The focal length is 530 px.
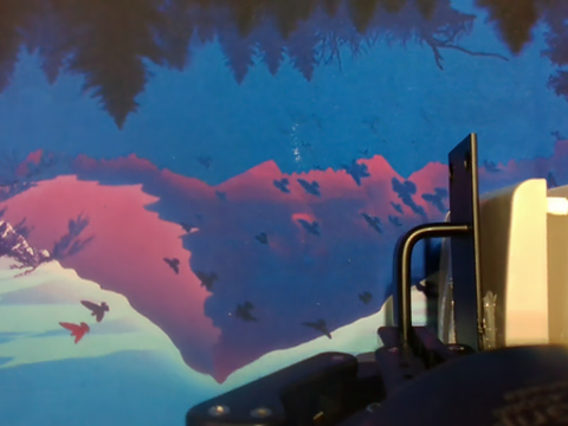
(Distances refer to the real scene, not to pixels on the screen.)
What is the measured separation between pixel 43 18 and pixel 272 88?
0.169 m

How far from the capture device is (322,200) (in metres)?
0.375

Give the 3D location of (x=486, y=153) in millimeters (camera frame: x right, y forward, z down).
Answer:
(143, 369, -42)

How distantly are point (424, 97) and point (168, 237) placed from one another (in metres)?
0.205

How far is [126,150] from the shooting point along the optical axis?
0.384 m

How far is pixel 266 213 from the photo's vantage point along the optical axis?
1.238ft

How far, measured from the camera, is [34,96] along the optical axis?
390 mm

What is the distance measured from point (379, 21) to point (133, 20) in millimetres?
174

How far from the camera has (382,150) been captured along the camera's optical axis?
37.4 centimetres

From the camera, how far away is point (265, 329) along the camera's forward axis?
37.4 cm

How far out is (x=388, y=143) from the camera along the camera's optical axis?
37.4 cm

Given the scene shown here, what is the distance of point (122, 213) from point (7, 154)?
90 mm

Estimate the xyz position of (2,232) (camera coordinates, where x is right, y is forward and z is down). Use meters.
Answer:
(-0.195, 0.387, 0.014)

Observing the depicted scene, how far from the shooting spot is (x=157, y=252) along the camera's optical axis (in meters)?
0.380
